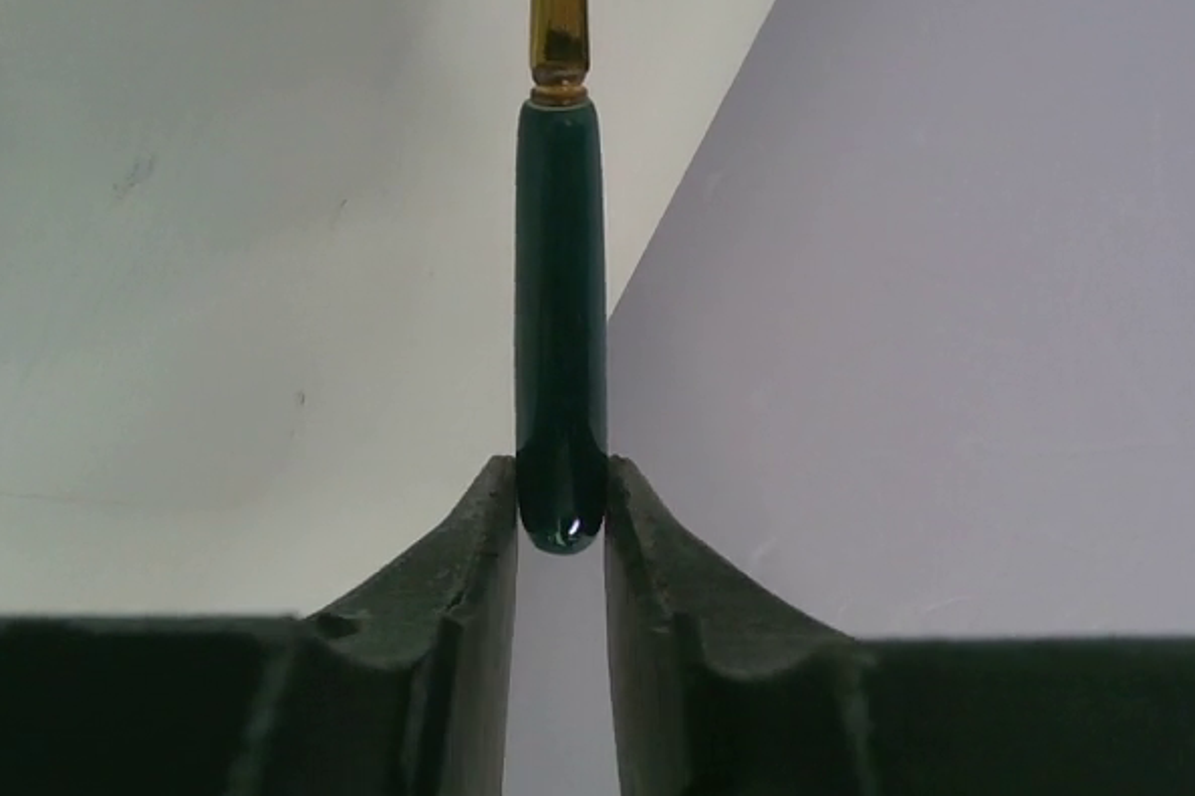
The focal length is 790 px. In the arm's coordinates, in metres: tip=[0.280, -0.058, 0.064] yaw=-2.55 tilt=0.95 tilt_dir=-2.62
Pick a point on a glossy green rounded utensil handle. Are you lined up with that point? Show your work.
Glossy green rounded utensil handle: at (561, 458)
Spot straight below the gripper: (321, 317)
Gap right in the image ≈ -0.007 m (measured in the arm's xy plane; from this camera angle, the point appears right of the landing spot)
Gap up in the image ≈ 0.019 m (measured in the arm's xy plane; from this camera angle, the point appears below the landing spot)
Image right, in the arm's axes = (cos(yaw), sin(yaw)) = (cos(-2.55), sin(-2.55)) = (-0.830, -0.558)
Image up, in the arm's axes = (-sin(yaw), cos(yaw)) = (0.558, -0.830)
Move = gap right * image right + gap up * image up = -0.007 * (-0.830, -0.558) + 0.019 * (0.558, -0.830) = (0.016, -0.012) m
New position = tip + move = (0.280, -0.058) + (0.016, -0.012) = (0.296, -0.070) m
Length of the move = sqrt(0.016^2 + (-0.012)^2) = 0.02000 m
Lined up (within 0.02 m)? 0.02000 >= 0.02, so no
